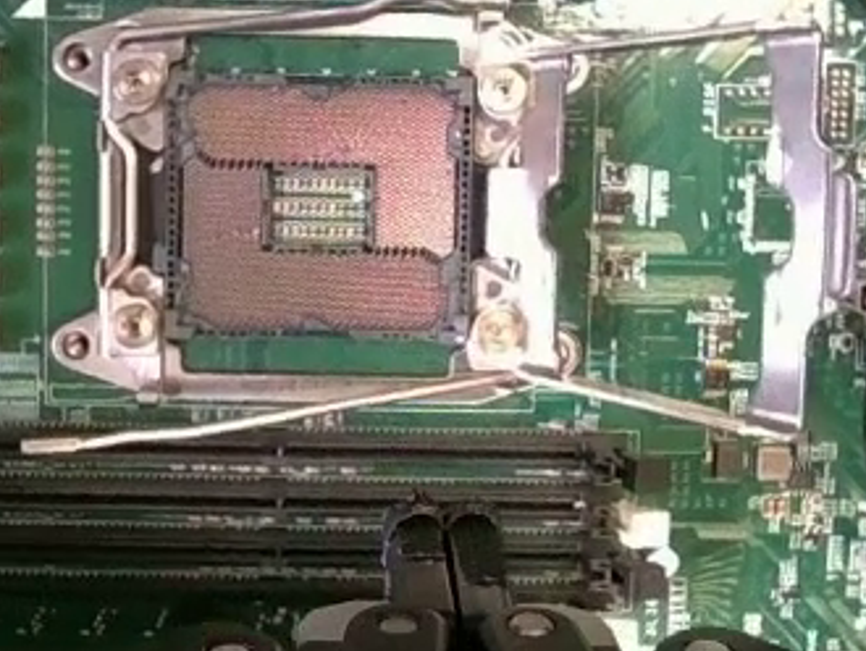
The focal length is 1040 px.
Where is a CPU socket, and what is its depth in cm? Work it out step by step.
Location: (326, 179)
Endpoints: (101, 203), (541, 203)
Size in pixels = 541 - 101 = 440 px
Actual size ≈ 8.4 cm
Depth = focal length * actual size / size in pixels = 1040 * 8.4 / 440 = 19.9 cm
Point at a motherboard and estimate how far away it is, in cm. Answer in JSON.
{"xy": [111, 164], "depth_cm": 19.8}
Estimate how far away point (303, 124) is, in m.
0.199
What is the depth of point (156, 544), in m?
0.201
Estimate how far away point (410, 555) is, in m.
0.137
